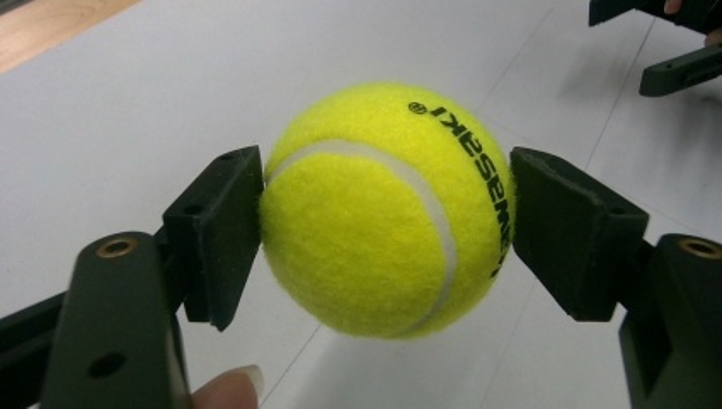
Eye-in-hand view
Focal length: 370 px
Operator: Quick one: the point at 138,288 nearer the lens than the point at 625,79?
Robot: yes
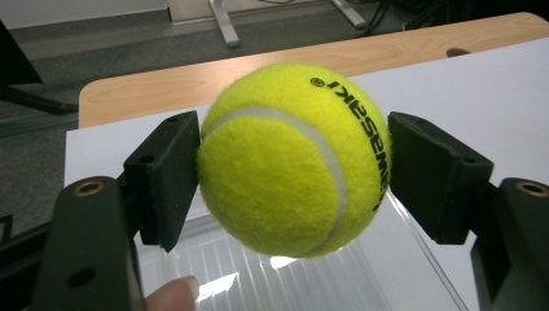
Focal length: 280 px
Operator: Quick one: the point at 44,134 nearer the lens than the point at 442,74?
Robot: no
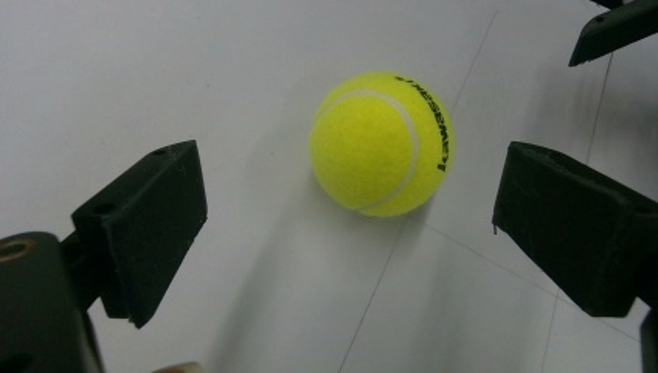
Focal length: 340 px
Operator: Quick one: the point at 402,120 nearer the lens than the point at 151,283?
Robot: no
